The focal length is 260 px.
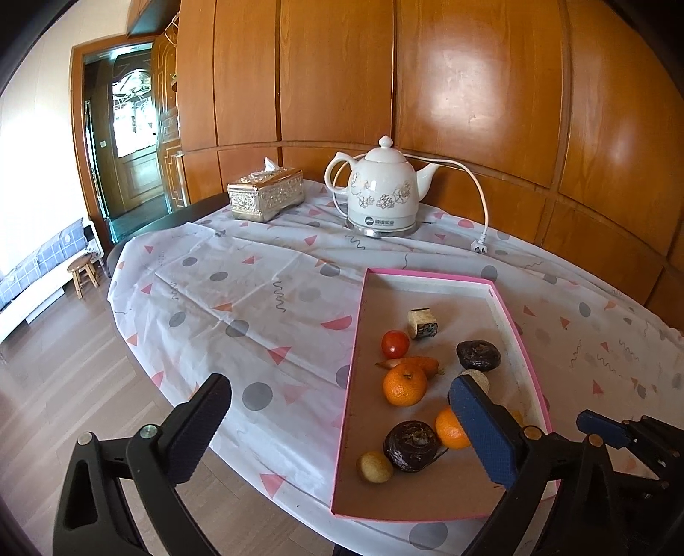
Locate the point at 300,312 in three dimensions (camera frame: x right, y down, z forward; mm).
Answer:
(-50, 18, 334)

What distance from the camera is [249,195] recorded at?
0.545m

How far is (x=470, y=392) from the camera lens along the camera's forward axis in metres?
0.089

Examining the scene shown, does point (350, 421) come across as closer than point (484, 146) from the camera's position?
Yes

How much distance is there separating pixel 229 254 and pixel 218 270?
0.185 feet

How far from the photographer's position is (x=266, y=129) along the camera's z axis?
0.708 m

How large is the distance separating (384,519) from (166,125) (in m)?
2.737

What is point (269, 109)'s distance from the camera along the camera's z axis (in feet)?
2.150

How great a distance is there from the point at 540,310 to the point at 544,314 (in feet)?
0.033

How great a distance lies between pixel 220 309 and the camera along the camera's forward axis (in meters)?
0.333

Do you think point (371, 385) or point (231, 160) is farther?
point (231, 160)

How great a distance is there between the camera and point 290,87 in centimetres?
58.0

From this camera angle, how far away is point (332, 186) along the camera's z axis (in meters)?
0.531

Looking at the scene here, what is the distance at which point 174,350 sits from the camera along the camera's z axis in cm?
28.3

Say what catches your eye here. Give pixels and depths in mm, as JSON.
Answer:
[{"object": "decorated tissue box", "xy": [266, 196], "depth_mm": 556}, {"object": "pink-rimmed tray", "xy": [353, 368], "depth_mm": 232}, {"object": "red tomato", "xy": [394, 343], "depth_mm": 259}, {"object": "white electric kettle", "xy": [381, 195], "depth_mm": 459}]

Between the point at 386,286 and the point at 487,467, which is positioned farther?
the point at 386,286

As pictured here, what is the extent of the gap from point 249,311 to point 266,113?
2.309 ft

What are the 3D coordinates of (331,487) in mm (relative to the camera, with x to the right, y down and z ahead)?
(-7, 155, 174)
